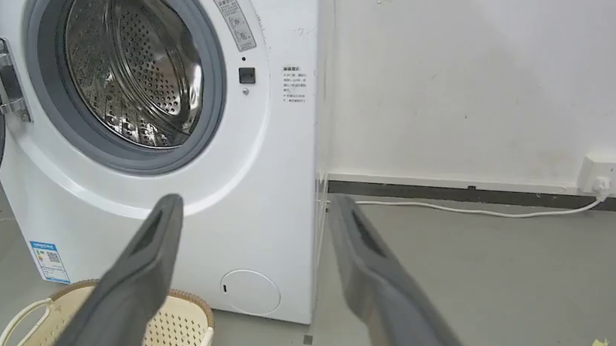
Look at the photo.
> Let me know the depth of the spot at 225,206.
57.6 cm
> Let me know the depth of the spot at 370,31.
94.5 cm
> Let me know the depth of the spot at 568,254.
92.7 cm
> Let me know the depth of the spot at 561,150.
103.6 cm
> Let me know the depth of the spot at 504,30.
92.1 cm
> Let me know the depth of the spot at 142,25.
75.3 cm
